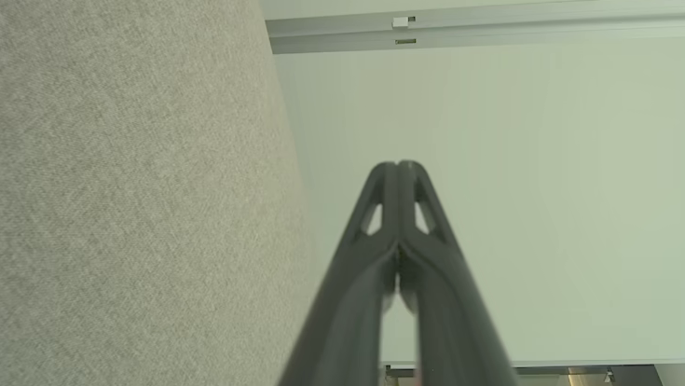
Q1. Distance between pixel column 89, row 206 and the white wall panel @ column 552, row 204 please
I need it in cm.
A1. Around 90 cm, point to point.

Q2. In this image, which is closer: the white wall panel @ column 552, row 204 or pixel column 47, row 233?
A2. Pixel column 47, row 233 is nearer.

Q3. Pixel column 225, row 370 is how far from the camera in cm?
A3. It's 32 cm away.

Q4. Camera distance of pixel column 472, row 219 in cm?
A4. That's 98 cm.

Q5. Am I right that pixel column 225, row 52 is closer to the camera than pixel column 54, row 337, or not? Answer yes or no.
A5. no

Q6. Say the depth of pixel column 89, row 206. I need it in cm.
A6. 20 cm or so.

Q7. Camera-to-pixel column 94, row 274 range in cm?
A7. Looks like 21 cm.

